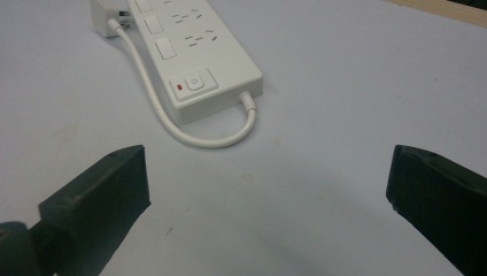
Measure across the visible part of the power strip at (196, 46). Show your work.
True size: about 8.5 cm
Opposite edges: (155, 64), (230, 32)
Size in pixels = sqrt((230 - 155)^2 + (64 - 32)^2) = 82 px
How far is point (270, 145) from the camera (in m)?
0.218
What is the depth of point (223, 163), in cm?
20.8
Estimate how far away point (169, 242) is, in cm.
17.6
